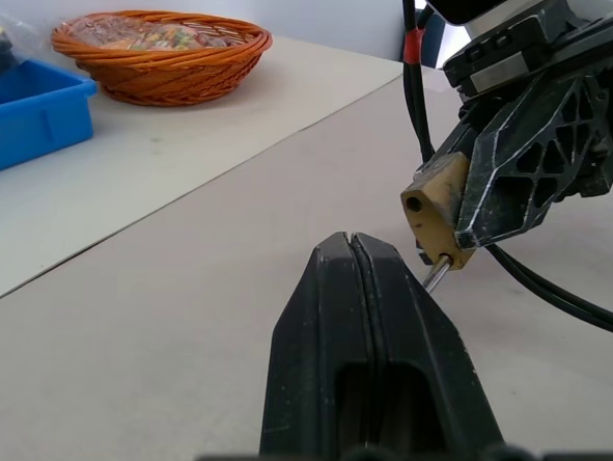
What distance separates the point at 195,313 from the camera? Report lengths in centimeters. 24.6 cm
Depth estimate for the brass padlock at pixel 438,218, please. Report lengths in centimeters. 9.9 cm
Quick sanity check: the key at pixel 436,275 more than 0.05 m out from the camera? yes
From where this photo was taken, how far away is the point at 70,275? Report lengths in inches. 10.6 in
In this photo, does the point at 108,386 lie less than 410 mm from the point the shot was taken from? yes
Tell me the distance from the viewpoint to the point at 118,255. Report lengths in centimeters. 28.5 cm
